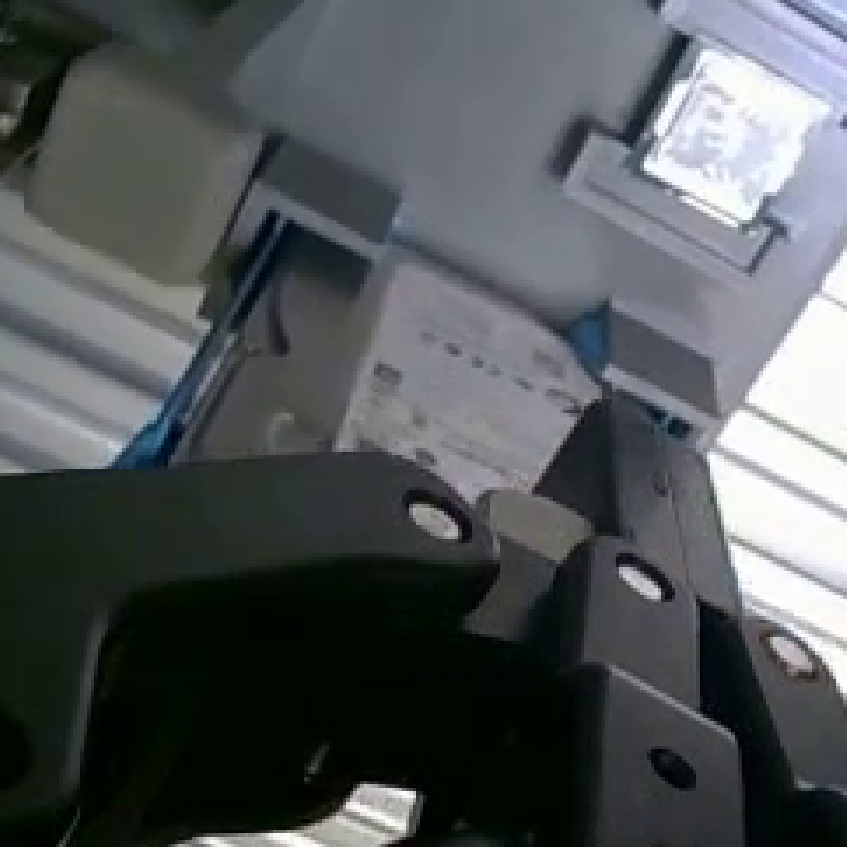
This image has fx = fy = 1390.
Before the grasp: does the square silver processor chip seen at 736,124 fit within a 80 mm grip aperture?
Yes.

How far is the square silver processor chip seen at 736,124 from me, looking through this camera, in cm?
33.0

